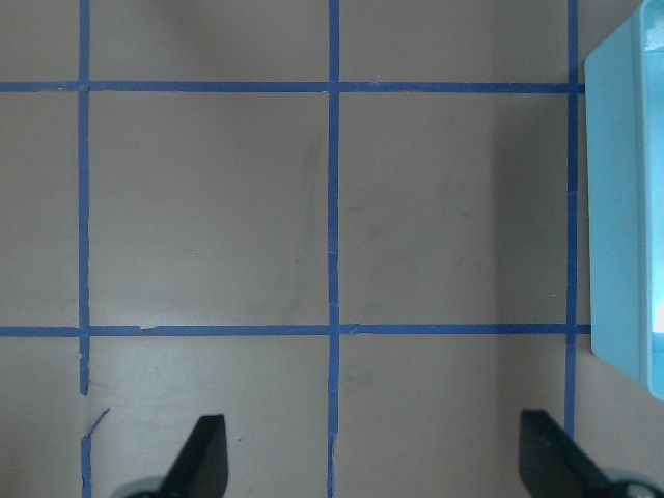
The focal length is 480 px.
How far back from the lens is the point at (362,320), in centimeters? approximately 48.2 cm
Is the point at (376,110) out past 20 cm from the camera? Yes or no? yes
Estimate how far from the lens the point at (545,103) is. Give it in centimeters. approximately 47.8 cm
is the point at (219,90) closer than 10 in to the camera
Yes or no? no
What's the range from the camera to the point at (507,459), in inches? approximately 19.3 in
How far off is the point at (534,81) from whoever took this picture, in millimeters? approximately 477 mm
